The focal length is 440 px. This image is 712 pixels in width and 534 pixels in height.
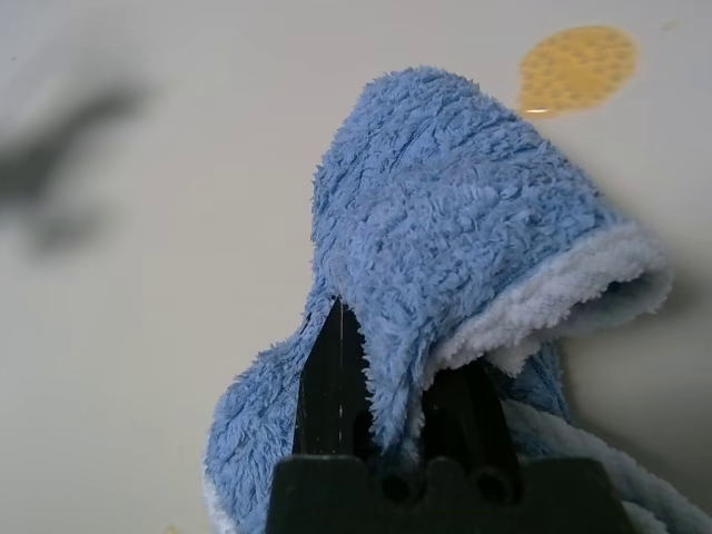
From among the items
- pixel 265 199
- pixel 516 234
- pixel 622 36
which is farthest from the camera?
pixel 265 199

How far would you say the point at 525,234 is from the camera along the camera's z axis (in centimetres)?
8.3

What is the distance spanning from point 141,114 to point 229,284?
14.2 cm

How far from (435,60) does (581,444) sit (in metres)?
0.142

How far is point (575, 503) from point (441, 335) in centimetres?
3.3

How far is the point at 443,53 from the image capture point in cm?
16.8

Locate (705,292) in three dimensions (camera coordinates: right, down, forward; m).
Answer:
(0.087, 0.006, 0.105)

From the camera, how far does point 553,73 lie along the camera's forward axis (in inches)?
5.62

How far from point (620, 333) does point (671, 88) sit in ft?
0.234

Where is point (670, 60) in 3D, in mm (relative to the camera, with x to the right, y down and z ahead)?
(92, -59, 125)

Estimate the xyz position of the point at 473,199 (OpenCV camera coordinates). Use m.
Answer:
(0.025, -0.013, 0.087)

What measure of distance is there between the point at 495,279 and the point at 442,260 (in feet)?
0.034

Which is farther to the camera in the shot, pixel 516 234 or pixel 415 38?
pixel 415 38

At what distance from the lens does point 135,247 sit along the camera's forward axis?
22.4cm

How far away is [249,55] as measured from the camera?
234 mm

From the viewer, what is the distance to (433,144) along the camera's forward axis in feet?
0.344

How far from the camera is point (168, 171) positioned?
0.235 meters

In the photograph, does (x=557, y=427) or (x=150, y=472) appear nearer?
(x=557, y=427)

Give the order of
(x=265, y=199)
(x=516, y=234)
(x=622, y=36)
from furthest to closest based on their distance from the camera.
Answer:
(x=265, y=199) → (x=622, y=36) → (x=516, y=234)

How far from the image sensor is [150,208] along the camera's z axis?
0.756 feet

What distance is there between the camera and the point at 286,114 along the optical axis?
0.672 ft

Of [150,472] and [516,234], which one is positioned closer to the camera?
[516,234]

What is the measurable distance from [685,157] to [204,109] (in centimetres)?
21.8
